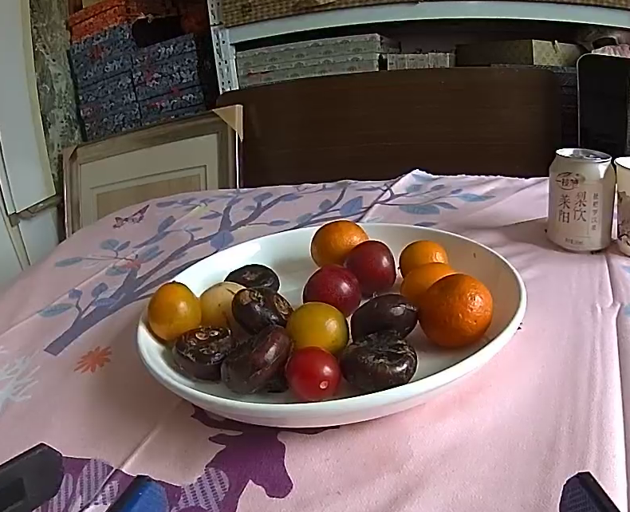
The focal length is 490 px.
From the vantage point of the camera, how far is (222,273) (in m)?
0.40

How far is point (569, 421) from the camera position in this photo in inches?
8.64

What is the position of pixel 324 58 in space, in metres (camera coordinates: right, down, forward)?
(0.014, -0.536, 1.255)

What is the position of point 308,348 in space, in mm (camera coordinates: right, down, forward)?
(-4, 49, 260)

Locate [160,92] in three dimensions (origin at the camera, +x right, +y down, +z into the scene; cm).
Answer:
(-49.2, -53.2, 145.5)

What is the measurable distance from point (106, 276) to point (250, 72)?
0.97 meters

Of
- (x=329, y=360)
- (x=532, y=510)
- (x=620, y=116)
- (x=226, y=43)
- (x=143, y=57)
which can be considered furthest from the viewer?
(x=143, y=57)

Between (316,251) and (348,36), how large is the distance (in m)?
1.04

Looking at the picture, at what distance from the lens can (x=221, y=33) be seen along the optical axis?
4.170ft

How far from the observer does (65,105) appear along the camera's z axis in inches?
59.80

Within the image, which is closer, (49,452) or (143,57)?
(49,452)

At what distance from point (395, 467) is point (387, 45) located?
1242 millimetres

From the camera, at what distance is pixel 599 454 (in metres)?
0.19

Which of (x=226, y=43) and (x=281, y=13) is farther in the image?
(x=226, y=43)

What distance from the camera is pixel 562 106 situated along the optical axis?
1.04m

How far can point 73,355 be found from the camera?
361 mm

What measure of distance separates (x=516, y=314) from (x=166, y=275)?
341 millimetres

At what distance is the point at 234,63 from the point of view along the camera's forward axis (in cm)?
132.3

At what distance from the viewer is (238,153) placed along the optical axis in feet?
4.26

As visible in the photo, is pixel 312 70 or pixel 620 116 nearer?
pixel 620 116

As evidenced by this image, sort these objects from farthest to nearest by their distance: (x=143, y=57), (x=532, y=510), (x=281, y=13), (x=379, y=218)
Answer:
(x=143, y=57), (x=281, y=13), (x=379, y=218), (x=532, y=510)

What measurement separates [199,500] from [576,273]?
33.5cm

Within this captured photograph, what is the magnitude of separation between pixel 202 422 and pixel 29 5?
5.400 feet
